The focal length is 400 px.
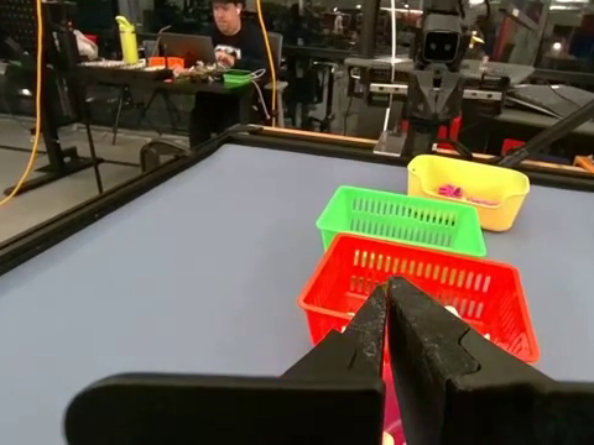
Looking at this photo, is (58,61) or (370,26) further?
(58,61)

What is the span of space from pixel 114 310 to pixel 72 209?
187mm

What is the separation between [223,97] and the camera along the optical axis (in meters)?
2.412

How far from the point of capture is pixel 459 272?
0.330m

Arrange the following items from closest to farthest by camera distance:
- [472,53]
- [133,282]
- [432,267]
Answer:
1. [432,267]
2. [133,282]
3. [472,53]

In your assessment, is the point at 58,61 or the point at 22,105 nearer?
the point at 58,61

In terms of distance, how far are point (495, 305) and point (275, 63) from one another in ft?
8.534

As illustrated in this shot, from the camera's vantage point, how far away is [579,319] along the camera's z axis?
35.0cm

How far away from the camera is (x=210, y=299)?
36.8cm

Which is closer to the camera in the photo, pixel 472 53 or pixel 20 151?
pixel 472 53

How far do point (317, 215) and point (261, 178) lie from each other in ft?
0.505

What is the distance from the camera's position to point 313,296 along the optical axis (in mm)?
293

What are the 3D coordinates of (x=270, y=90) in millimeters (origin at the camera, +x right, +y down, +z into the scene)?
(-159, -823, 2535)

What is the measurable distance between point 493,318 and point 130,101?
4.172 metres

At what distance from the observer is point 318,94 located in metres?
3.402

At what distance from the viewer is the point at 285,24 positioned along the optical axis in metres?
3.270

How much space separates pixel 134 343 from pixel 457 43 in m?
0.484

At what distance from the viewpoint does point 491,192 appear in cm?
55.7

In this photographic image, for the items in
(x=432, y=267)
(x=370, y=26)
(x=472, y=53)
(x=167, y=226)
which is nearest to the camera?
(x=432, y=267)

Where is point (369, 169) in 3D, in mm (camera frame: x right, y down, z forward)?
(130, -94, 705)

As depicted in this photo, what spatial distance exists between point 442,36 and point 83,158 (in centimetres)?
314.3

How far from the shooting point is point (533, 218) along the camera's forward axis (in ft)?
1.795

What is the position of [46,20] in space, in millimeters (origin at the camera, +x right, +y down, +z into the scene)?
(-1182, -961, 2026)
